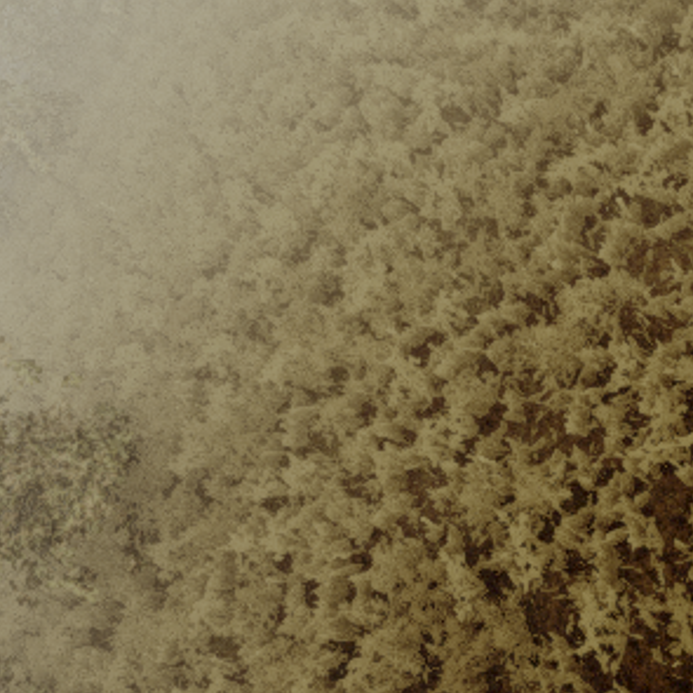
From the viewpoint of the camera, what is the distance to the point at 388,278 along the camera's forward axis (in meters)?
8.06

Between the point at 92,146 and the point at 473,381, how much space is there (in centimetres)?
1102

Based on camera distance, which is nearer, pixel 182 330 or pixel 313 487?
pixel 313 487

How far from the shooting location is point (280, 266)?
29.9ft

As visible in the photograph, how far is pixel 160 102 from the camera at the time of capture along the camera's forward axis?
42.5ft

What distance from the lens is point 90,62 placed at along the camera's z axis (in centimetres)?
1613

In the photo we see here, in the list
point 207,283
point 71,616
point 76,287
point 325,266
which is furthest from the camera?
point 76,287

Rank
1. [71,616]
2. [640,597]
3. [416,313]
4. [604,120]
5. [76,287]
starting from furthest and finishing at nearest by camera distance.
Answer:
[76,287] → [71,616] → [416,313] → [604,120] → [640,597]

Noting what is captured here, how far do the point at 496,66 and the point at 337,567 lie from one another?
17.7 feet

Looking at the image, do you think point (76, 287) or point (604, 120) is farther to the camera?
point (76, 287)

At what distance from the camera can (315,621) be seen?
285 inches

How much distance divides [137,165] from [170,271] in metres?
3.21

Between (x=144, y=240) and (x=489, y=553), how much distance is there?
7.64 meters

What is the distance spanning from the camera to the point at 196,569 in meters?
8.70

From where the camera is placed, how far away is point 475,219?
26.0 feet

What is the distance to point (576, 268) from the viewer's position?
22.3ft

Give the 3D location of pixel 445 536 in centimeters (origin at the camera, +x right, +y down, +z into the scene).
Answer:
(90, 164, 709)

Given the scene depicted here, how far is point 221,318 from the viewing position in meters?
9.95

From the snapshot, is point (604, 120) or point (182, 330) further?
point (182, 330)

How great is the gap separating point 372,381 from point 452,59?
3.89 meters

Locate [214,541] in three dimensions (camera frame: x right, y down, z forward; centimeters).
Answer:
(-137, 198, 858)

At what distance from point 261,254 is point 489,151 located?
11.5 feet

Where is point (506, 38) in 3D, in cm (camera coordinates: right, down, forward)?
(171, -331, 754)
